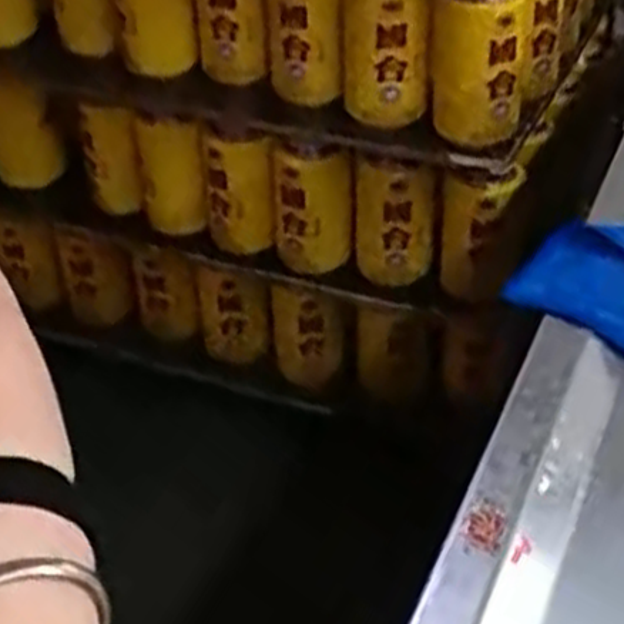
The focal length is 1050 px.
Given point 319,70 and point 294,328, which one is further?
point 294,328

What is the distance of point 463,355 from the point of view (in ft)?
3.75

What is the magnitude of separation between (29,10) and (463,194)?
1.863 ft

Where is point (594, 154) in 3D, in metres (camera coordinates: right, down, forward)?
(0.323, -0.179, 1.175)

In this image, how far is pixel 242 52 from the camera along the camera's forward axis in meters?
1.13

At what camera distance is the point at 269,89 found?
3.700 feet

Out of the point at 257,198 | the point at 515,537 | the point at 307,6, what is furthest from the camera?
the point at 257,198

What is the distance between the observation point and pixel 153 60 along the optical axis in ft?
3.88

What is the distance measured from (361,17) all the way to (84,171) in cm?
45.9

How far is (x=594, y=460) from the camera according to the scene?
454mm

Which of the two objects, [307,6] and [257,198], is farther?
[257,198]

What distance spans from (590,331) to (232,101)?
28.59 inches

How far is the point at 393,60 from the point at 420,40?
1.33 inches

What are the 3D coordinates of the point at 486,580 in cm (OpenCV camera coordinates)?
(6.5, 10.0, 39.8)

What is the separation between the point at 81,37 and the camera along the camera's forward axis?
123.1cm

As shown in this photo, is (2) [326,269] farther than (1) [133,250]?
No

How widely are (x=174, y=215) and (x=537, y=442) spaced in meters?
0.88

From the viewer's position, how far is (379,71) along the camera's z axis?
1.02 metres

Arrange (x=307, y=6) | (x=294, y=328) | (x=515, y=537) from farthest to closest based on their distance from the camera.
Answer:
(x=294, y=328) > (x=307, y=6) > (x=515, y=537)

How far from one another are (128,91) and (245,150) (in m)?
0.17

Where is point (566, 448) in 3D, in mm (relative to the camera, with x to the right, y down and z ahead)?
(110, 59, 453)

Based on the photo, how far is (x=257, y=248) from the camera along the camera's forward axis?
123.2cm

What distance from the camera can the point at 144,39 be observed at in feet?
3.87
